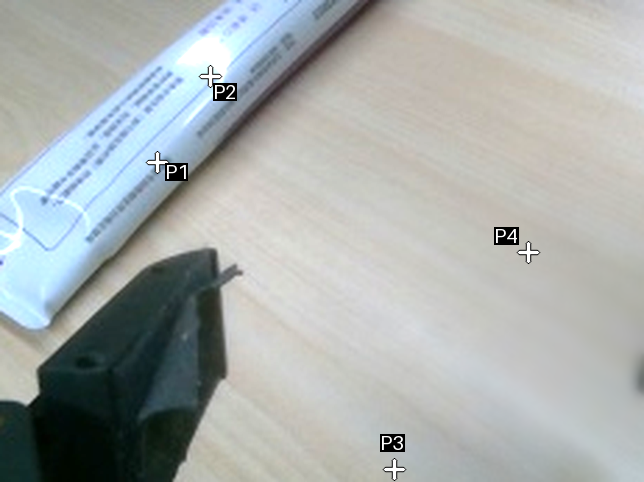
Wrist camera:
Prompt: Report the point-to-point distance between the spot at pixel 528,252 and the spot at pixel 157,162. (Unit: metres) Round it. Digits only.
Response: 0.11

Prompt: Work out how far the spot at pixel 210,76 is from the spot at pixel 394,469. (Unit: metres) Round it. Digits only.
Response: 0.12

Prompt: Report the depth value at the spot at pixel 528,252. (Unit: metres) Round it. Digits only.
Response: 0.16

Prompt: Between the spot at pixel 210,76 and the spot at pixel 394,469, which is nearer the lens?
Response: spot at pixel 394,469

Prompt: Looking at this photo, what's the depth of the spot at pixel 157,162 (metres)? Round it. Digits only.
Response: 0.18

